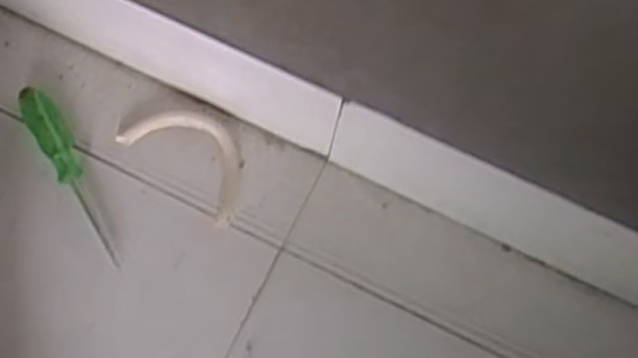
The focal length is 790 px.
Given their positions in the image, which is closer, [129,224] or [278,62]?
[278,62]

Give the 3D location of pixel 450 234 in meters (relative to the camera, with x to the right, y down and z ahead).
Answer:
(0.091, 0.038, 0.551)

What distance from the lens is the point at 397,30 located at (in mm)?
387

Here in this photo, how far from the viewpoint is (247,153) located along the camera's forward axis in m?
0.564

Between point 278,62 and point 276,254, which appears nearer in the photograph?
point 278,62

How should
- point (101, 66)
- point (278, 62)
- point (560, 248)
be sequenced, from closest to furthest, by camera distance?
point (278, 62), point (560, 248), point (101, 66)

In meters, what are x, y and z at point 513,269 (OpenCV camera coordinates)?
(0.132, 0.061, 0.546)

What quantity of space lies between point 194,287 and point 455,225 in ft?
0.605

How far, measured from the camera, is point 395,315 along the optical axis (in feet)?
1.737

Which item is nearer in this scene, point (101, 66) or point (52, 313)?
point (52, 313)

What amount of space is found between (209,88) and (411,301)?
0.677ft

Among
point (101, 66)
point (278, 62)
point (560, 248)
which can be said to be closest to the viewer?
point (278, 62)

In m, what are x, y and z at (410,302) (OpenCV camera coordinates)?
(0.061, 0.083, 0.532)

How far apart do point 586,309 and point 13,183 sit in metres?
0.401

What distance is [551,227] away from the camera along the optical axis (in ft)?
1.641

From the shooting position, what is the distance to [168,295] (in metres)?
0.517

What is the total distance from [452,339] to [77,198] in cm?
27.2

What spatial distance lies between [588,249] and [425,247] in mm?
103

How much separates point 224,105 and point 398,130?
0.148 metres

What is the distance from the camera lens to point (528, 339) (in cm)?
53.5

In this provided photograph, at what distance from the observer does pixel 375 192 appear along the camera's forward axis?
0.559 metres

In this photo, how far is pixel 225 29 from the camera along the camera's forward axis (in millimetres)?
463

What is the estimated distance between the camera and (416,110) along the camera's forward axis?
447mm
